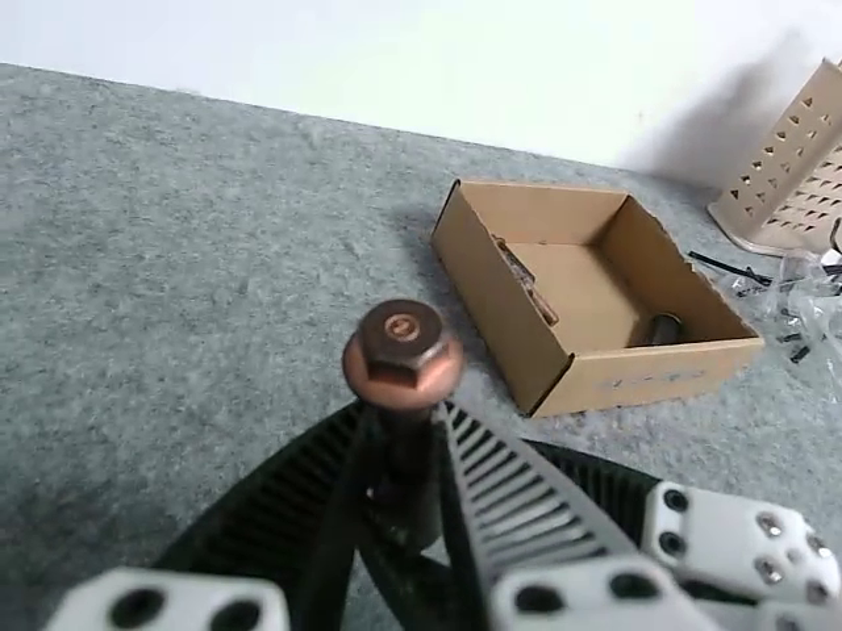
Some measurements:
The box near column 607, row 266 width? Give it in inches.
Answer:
7.1 inches
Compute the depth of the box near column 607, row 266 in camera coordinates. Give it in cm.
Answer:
46.4 centimeters
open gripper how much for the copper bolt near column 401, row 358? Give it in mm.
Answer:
21 millimeters
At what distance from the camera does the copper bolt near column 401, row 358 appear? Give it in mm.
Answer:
102 millimeters
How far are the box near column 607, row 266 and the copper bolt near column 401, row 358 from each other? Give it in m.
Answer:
0.394 meters
